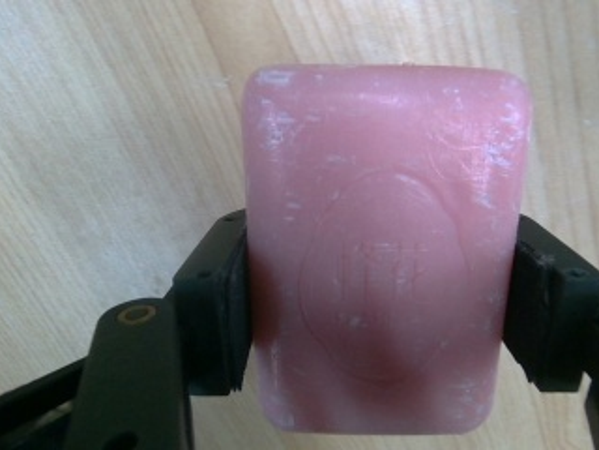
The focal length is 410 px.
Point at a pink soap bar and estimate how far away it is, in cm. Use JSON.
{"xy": [384, 147], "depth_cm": 6.2}
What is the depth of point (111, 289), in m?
0.13
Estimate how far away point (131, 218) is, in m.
0.12
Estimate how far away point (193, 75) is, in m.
0.11
